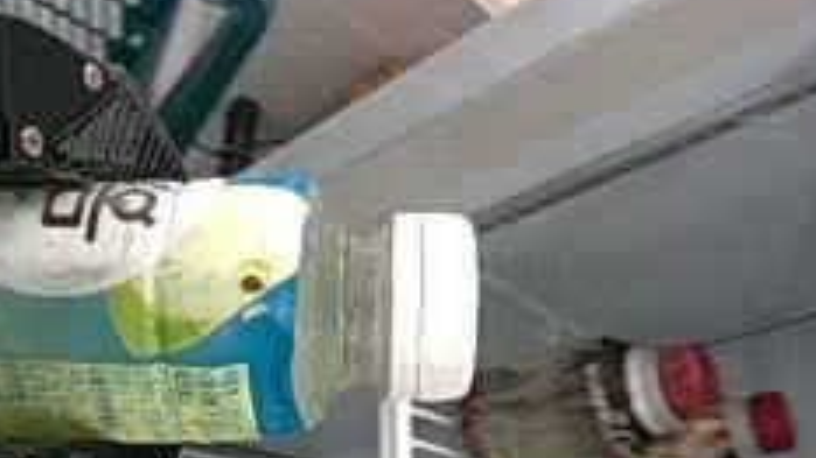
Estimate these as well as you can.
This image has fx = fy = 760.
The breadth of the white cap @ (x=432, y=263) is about 2 cm.
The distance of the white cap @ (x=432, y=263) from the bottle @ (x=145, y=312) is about 6 cm.
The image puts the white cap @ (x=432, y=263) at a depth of 16 cm.
